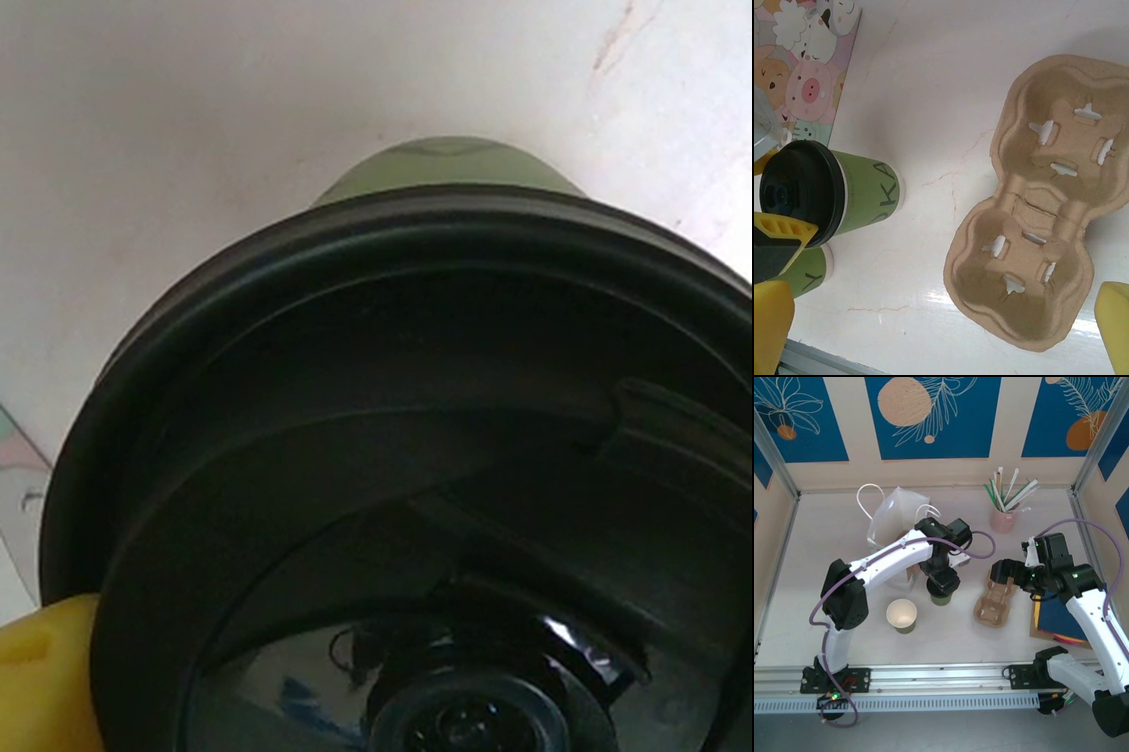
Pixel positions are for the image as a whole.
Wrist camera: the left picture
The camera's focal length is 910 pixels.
**Range to the round black plastic lid at (x=460, y=529), in millimeters? A rough figure will do. Tell me briefly.**
I'd say 74mm.

**Compare the depth of the point at (x=173, y=252) and the point at (x=319, y=476); which is closer to the camera? Tell me briefly.**
I'd say the point at (x=319, y=476).

**Am I right that the point at (x=353, y=720) is closer to the camera than the point at (x=411, y=151), or not? Return a boolean.**
True

